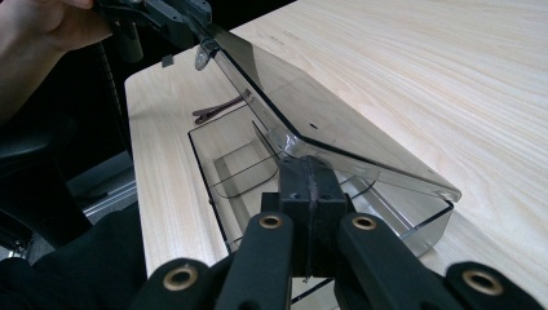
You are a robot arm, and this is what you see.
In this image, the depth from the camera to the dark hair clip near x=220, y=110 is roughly 36 centimetres.
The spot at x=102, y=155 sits 111 centimetres from the camera.
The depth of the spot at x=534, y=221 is 18 centimetres.
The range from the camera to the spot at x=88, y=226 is 44 centimetres.
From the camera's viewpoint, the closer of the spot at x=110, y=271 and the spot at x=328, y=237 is the spot at x=328, y=237.
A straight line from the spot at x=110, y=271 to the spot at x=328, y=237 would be 31 centimetres long.
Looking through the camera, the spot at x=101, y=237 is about 32 centimetres away.
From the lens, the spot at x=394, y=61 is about 34 centimetres away.
